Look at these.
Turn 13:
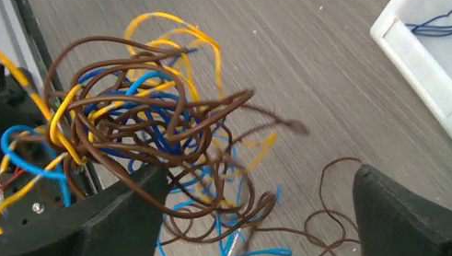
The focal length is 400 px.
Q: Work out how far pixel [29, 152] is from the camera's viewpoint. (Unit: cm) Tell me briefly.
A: Pixel [29, 152] sits about 43.5 centimetres away.
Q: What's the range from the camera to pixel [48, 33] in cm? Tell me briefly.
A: Its depth is about 52.7 centimetres.
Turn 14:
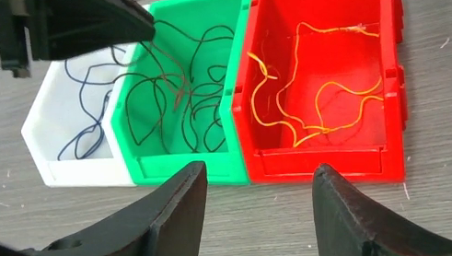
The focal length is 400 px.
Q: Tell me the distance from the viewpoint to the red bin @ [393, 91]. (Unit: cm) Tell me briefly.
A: Around 24.8 centimetres.
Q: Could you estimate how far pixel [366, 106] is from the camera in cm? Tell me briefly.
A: Roughly 33.4 centimetres from the viewpoint.
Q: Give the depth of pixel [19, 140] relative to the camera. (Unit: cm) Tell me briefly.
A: The camera is 56.2 centimetres from pixel [19, 140].
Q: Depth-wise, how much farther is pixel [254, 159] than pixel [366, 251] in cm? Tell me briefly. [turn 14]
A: Just about 24.3 centimetres.
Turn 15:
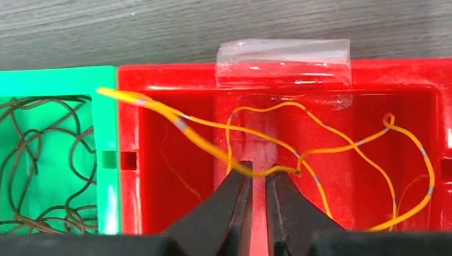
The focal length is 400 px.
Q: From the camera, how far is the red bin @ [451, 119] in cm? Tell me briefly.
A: About 11.7 centimetres from the camera.
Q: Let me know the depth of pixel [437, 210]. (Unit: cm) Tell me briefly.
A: 12.3 centimetres.
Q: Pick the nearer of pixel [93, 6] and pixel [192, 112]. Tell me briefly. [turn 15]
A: Pixel [192, 112], I think.
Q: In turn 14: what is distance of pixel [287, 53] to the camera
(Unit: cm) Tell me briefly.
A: Approximately 38.5 centimetres.
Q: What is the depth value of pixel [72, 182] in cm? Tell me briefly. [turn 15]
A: 24.8 centimetres.
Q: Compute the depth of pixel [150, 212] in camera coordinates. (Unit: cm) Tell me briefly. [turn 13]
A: I'd estimate 13.3 centimetres.
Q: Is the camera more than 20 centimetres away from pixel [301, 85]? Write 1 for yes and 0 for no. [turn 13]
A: 1
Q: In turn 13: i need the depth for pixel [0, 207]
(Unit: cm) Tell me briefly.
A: The camera is 43.2 centimetres from pixel [0, 207].
